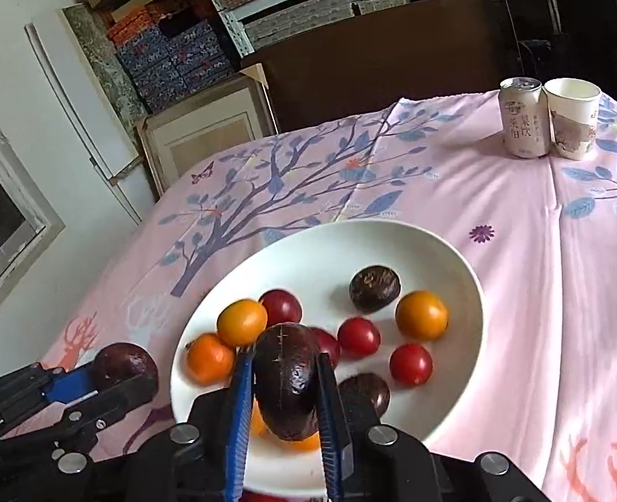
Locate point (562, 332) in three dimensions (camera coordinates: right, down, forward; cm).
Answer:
(18.9, 5.7, 22.4)

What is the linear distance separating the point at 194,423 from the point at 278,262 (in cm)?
29.4

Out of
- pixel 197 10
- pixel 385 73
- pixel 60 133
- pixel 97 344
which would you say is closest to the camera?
pixel 97 344

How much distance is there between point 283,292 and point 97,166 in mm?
1428

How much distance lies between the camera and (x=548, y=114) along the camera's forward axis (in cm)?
35.8

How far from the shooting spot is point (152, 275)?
0.499 meters

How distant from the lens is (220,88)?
128.2cm

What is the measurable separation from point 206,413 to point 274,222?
408mm

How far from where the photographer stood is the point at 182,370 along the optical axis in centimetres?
29.7

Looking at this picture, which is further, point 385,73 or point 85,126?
point 85,126

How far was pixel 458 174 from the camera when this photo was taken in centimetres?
42.1

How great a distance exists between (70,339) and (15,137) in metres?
1.108

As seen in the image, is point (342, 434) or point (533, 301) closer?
point (342, 434)

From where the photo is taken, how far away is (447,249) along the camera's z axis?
287mm

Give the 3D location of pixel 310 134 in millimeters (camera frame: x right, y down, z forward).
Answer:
(5, -217, 673)

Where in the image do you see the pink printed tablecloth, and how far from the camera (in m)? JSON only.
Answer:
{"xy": [584, 282], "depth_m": 0.243}

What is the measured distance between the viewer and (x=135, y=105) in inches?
59.81

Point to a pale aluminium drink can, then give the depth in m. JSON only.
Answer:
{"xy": [525, 119], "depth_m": 0.365}

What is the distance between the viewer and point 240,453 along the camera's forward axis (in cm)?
8.0

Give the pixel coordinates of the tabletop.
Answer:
(613,227)
